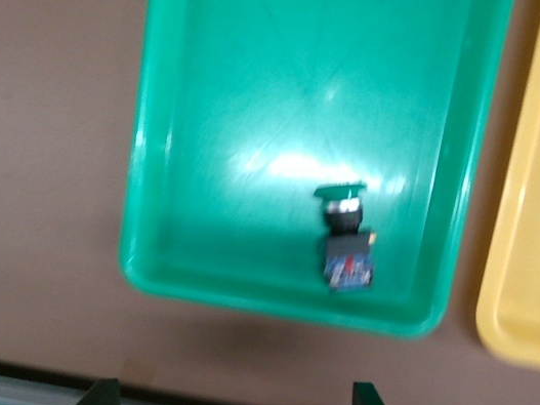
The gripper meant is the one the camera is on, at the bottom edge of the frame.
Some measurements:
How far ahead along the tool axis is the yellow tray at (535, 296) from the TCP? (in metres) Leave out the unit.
0.14
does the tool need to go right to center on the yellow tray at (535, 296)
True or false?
True.
